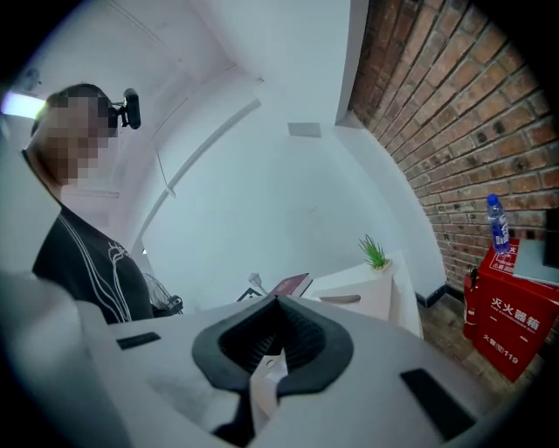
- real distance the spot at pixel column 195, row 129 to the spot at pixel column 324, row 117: 120.0 cm
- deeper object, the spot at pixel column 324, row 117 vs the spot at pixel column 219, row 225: The spot at pixel column 219, row 225
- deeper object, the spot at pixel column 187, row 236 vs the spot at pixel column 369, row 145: The spot at pixel column 187, row 236
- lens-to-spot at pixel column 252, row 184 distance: 93.0 cm
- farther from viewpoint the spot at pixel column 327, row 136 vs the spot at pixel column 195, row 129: The spot at pixel column 195, row 129
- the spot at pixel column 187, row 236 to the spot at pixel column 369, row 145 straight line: 156.5 cm
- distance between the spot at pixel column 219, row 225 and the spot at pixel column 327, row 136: 100.9 cm
